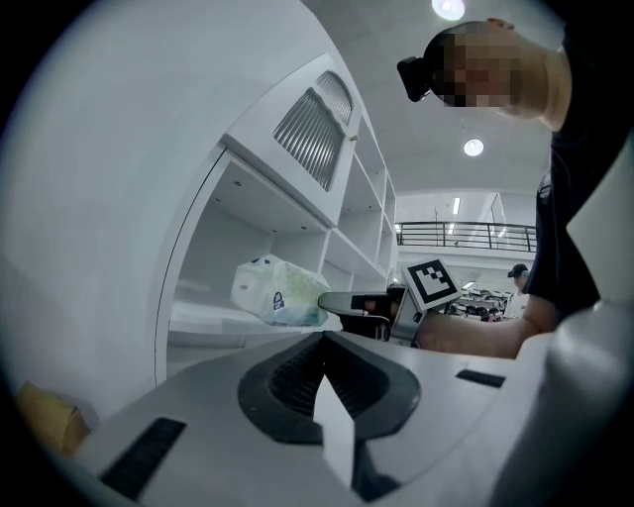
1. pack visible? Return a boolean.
true
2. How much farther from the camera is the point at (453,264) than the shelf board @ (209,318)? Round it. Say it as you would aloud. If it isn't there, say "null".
ten feet
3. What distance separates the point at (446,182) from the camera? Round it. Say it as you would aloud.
twelve feet
